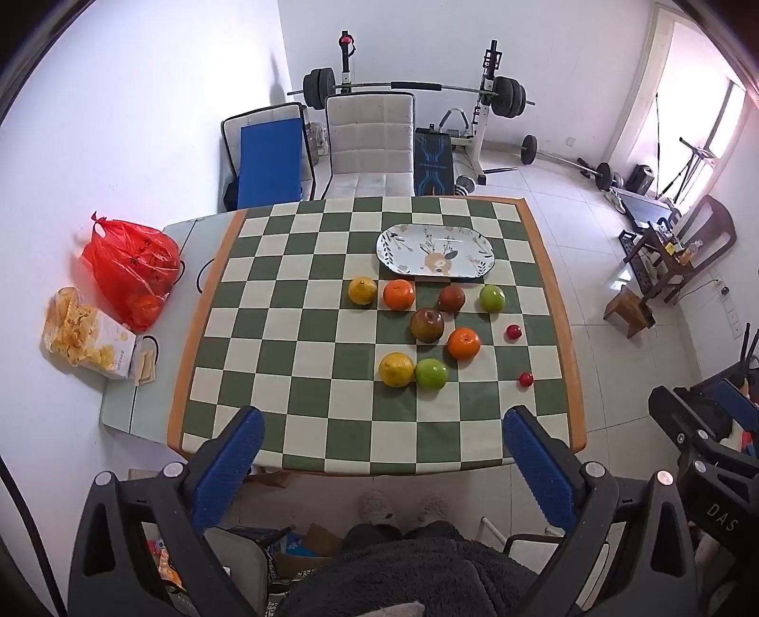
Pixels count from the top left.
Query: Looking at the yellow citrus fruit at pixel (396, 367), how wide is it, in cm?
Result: 6.1 cm
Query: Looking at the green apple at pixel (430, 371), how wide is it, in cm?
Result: 5.8 cm
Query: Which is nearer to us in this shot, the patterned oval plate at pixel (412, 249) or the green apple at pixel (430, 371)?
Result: The green apple
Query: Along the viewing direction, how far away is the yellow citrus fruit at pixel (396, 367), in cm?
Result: 49.6 cm
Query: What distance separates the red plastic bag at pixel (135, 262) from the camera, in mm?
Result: 507 mm
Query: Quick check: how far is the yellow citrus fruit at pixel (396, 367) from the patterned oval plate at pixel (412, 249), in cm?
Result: 30.0 cm
